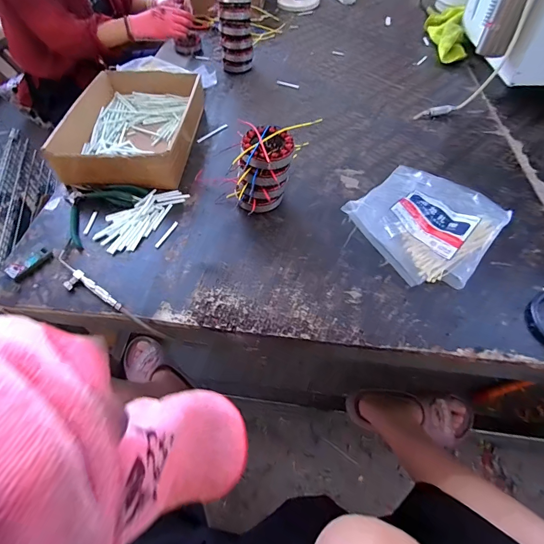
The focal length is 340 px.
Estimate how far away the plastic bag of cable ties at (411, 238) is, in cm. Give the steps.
Edge pixels: (345, 203), (464, 287)
Physical size ≈ 24.3 cm
Apparent size = √((464 - 345)² + (287 - 203)²) = 146 px
Depth = focal length · physical size / apparent size = 340 · 24.3 / 146 = 56.6 cm
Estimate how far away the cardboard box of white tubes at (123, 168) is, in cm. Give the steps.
Edge pixels: (47, 138), (196, 137)
Physical size ≈ 32.0 cm
Apparent size = √((196 - 47)² + (138 - 137)²) = 149 px
Depth = focal length · physical size / apparent size = 340 · 32.0 / 149 = 73.0 cm
